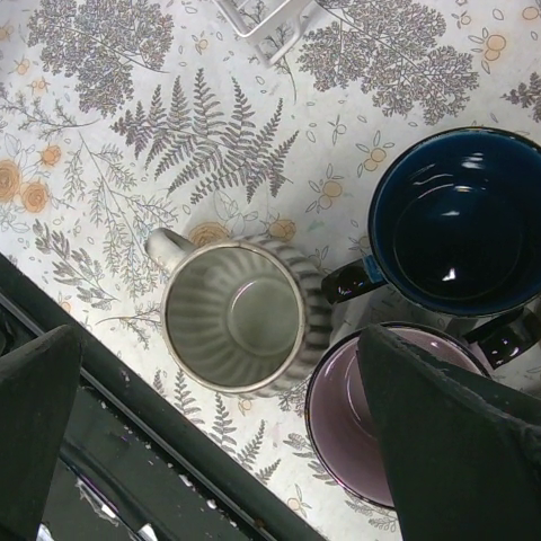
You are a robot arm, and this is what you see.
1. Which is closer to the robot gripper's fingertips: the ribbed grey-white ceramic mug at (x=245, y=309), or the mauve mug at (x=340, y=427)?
mauve mug
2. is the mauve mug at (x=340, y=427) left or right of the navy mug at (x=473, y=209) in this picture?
left
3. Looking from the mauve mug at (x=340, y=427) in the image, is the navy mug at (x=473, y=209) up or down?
up
